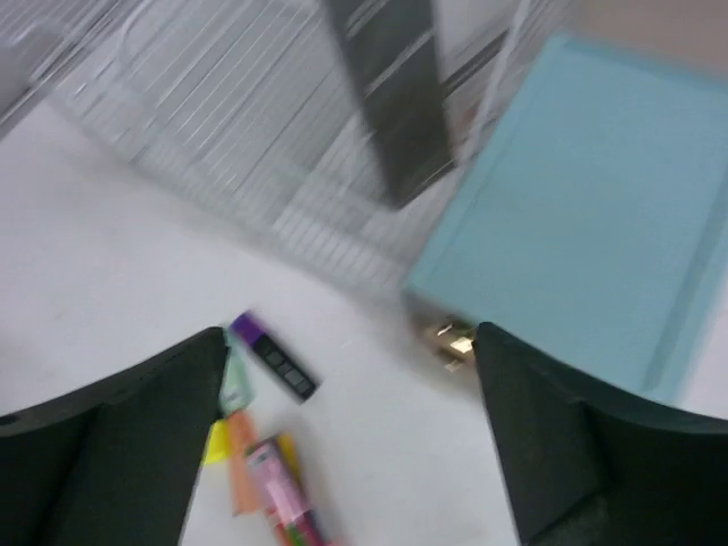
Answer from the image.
If the image were cropped to keep only x < width / 2, would the part of the teal box at (580, 239) be cut out?
yes

If the photo were flipped horizontally, which side would the teal box at (580, 239) be on, right or left?
left

